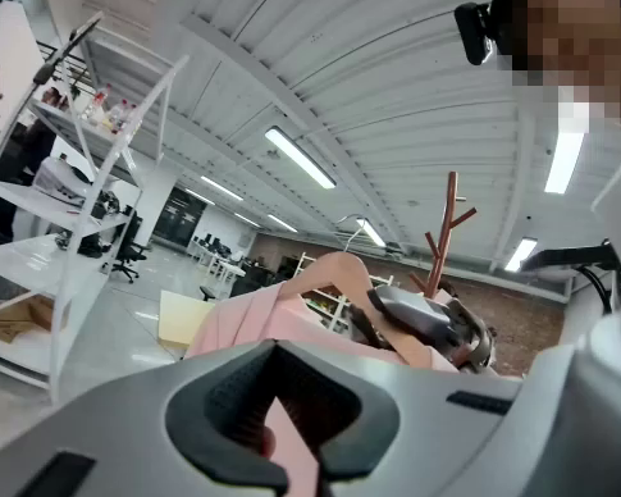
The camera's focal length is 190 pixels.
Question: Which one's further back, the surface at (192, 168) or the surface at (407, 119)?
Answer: the surface at (192, 168)

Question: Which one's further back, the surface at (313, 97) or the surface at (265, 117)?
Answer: the surface at (265, 117)

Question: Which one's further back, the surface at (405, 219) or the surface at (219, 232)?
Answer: the surface at (219, 232)

